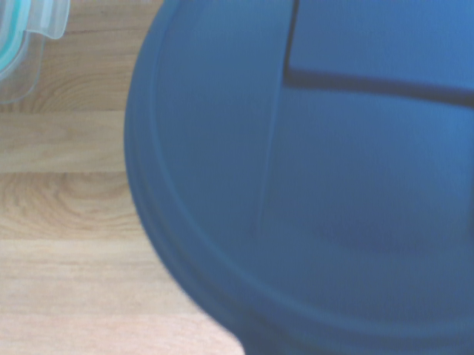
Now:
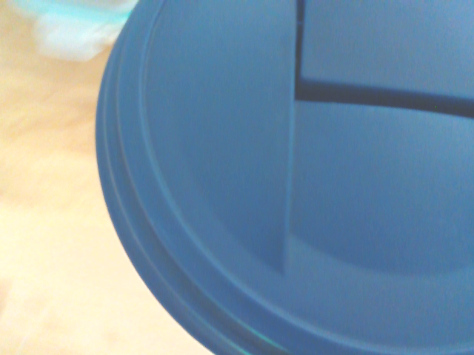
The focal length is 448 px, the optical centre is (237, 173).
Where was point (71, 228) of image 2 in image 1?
out of view
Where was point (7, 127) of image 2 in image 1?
out of view
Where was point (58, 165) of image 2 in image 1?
out of view
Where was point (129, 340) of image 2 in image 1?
out of view
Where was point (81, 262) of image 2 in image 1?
out of view
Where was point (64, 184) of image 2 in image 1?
out of view
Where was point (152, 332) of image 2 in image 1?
out of view
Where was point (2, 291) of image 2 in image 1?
out of view
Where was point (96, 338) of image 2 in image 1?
out of view
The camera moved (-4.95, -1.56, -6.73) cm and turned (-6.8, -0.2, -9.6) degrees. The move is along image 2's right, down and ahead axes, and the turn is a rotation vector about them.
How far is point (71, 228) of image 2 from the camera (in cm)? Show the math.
Match in image 1: out of view, so can't triangulate
Depth ≈ 39.2 cm
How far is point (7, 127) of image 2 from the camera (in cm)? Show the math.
Match in image 1: out of view, so can't triangulate
Depth ≈ 41.2 cm
